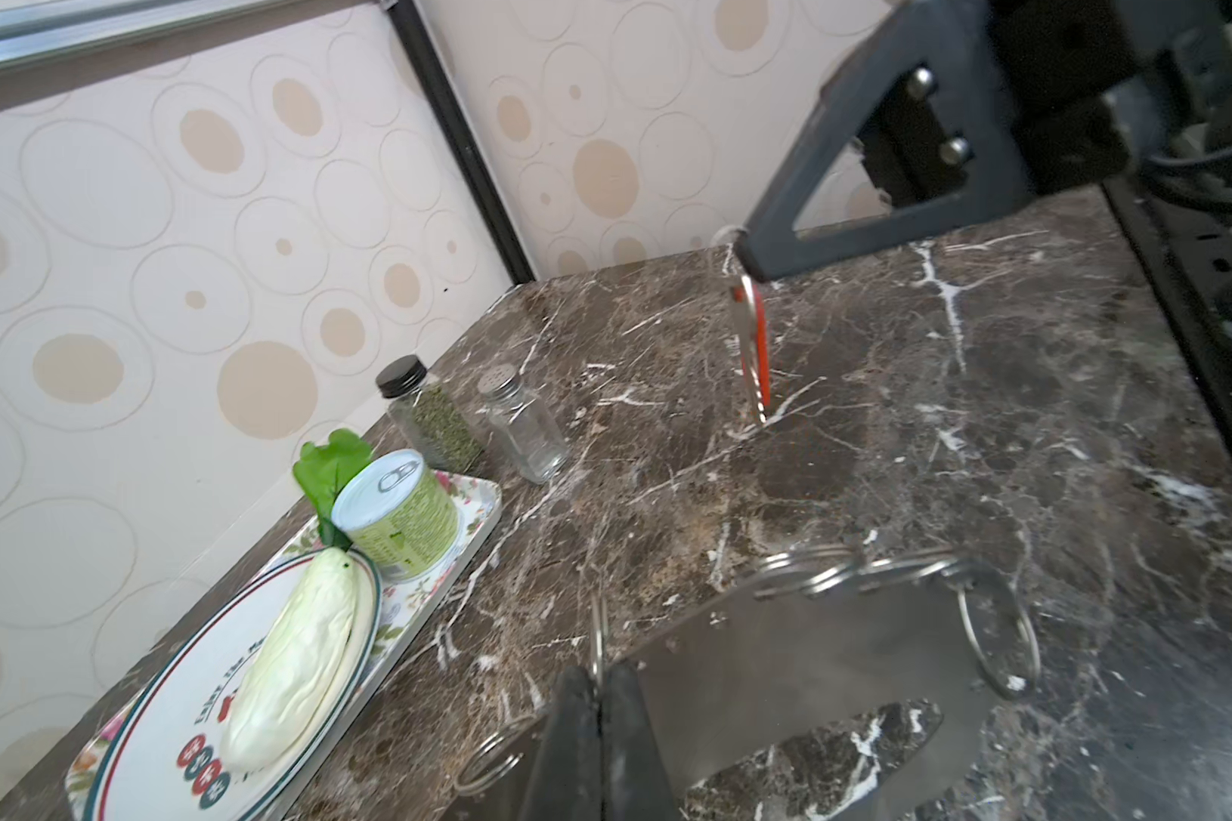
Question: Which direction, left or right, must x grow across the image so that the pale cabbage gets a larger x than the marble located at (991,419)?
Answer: left

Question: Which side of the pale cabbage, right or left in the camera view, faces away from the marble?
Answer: left

